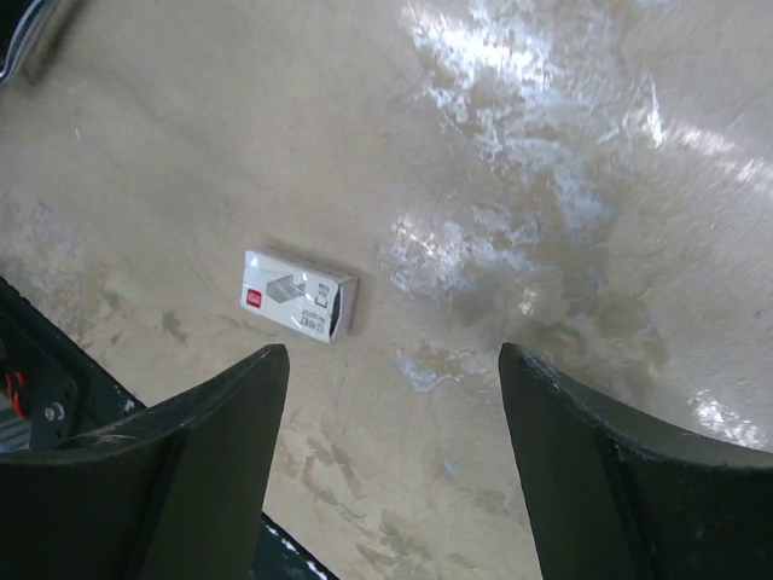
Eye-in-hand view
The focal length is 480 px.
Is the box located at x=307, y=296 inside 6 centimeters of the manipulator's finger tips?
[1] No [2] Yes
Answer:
1
